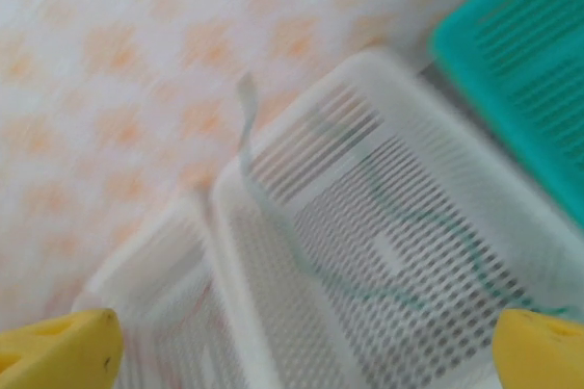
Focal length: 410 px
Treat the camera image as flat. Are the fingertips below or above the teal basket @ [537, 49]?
below
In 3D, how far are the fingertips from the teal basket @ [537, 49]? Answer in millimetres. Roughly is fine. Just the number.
447
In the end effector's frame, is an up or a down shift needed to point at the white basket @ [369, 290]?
down
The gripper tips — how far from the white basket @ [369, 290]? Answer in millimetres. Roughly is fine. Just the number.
354
